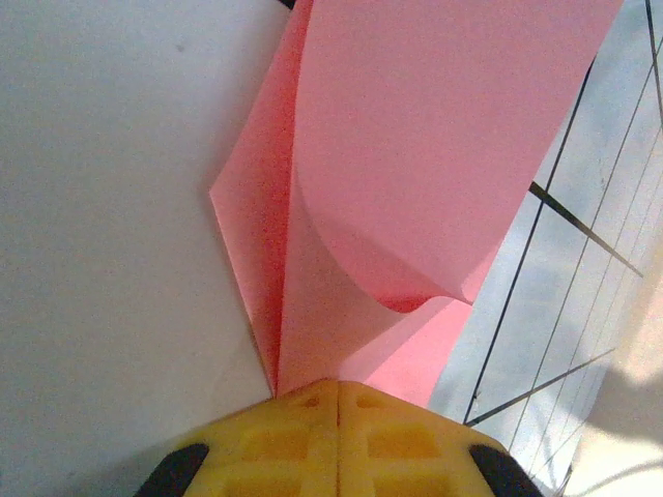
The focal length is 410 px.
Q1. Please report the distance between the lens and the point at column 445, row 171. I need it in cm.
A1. 9.5 cm

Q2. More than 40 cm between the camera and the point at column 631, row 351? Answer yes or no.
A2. Yes

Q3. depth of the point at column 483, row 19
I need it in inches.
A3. 3.5 in

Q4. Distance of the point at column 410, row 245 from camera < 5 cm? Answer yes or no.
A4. No

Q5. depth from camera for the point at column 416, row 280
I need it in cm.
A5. 9.9 cm

